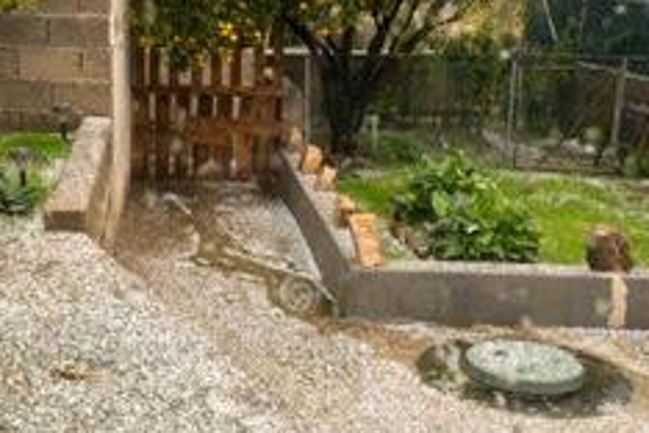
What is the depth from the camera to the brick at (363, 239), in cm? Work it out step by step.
Opposite edges: (359, 212), (374, 267)
Real span across the view ~ 41.1 cm
Apparent span = sqrt((374 - 359)**2 + (267 - 212)**2) = 57 px
Focal length ~ 1010 px
Depth = focal length * real span / apparent span = 1010 * 41.1 / 57 = 728.3 cm
